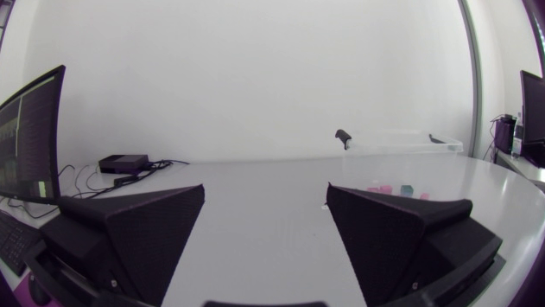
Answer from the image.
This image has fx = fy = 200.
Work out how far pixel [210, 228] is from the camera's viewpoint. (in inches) roughly 14.9 in
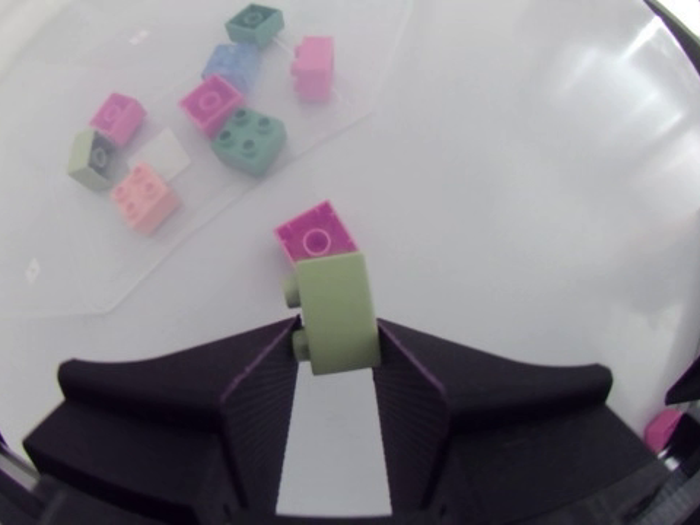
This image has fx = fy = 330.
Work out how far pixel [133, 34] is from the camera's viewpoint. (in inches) roughly 8.4 in
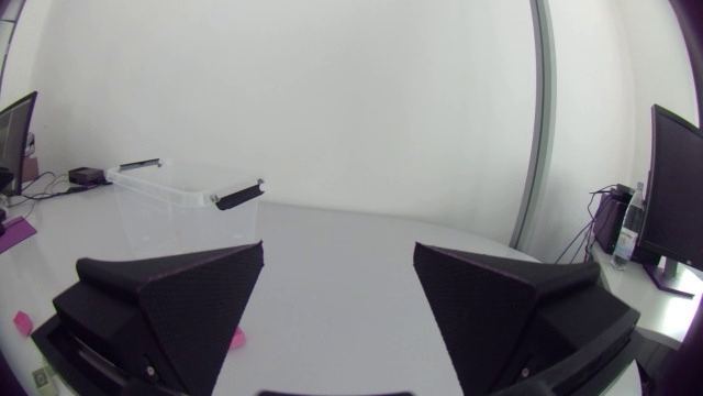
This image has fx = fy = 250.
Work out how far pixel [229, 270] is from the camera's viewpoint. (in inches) roughly 2.8 in
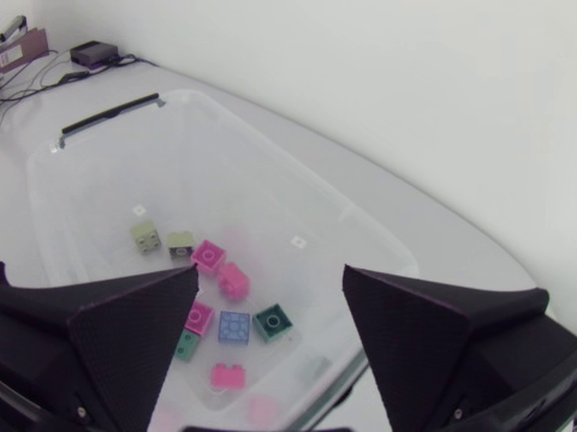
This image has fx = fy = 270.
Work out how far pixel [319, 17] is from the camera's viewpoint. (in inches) roughly 16.0 in
